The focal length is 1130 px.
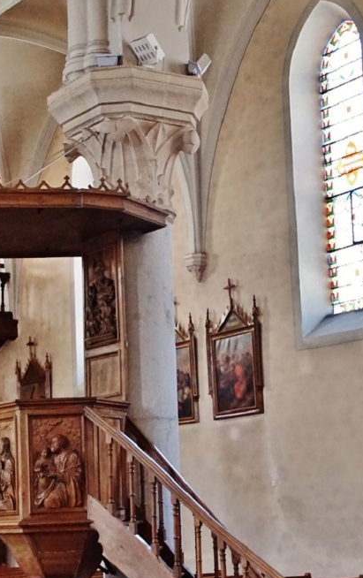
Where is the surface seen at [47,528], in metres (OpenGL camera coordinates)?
(-0.79, -1.41, -6.58)

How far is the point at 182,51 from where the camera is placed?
822 centimetres

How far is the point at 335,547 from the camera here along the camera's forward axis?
42.4 feet

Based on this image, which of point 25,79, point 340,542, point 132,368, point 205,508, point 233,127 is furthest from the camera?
point 25,79

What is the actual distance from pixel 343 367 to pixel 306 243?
5.78 ft

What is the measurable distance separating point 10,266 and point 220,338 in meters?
5.42

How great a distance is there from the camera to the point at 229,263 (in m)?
15.1

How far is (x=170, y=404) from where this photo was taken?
7.71m

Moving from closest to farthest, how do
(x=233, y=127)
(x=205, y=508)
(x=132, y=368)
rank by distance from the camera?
1. (x=205, y=508)
2. (x=132, y=368)
3. (x=233, y=127)

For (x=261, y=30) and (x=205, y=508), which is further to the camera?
(x=261, y=30)

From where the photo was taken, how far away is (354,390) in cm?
1291

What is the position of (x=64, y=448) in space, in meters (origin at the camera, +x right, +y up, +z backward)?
(-0.69, -0.94, -6.61)

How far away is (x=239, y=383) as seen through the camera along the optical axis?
1463cm

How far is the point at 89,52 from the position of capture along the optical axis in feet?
25.7

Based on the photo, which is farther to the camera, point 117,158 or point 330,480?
point 330,480

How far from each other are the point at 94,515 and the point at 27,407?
2.47 feet

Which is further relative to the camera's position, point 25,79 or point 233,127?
point 25,79

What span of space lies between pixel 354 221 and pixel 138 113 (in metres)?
6.38

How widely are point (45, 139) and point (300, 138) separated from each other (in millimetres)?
5649

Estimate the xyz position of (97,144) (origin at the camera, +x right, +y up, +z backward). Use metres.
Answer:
(-0.59, 1.01, -7.95)

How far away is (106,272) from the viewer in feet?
25.9

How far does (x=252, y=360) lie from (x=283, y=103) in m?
3.30

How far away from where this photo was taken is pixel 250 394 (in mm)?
14443
